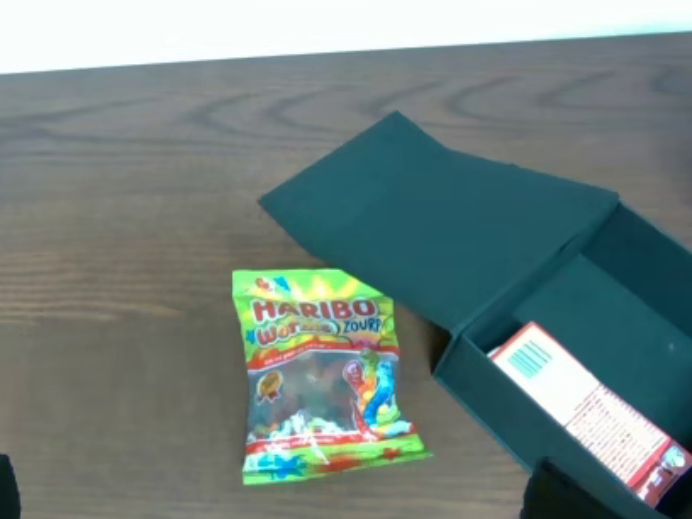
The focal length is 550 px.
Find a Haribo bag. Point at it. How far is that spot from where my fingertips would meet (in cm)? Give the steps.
Where the fingertips would meet: pixel (259, 483), depth: about 9.5 cm
Haribo bag: pixel (326, 426), depth: about 41.4 cm
Forward = object depth - fingertip depth = 41.4 - 9.5 = 31.9 cm
Right of the fingertips: about 4.7 cm
Down from the fingertips: about 7.0 cm
Distance = sqrt(forward^2 + right^2 + down^2) = sqrt(31.9^2 + 4.7^2 + 7.0^2) = 33.0 cm
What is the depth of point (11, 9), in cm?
60.6
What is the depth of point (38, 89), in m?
0.66
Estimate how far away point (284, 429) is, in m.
0.42
